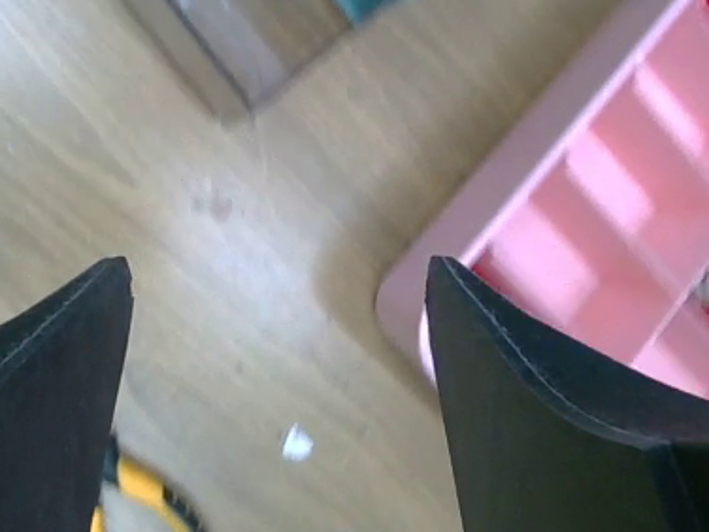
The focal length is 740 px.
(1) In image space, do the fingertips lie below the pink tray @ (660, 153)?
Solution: yes
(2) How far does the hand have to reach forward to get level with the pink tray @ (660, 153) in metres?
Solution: 0.192 m
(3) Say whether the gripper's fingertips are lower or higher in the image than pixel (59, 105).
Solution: lower
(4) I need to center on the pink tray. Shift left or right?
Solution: right
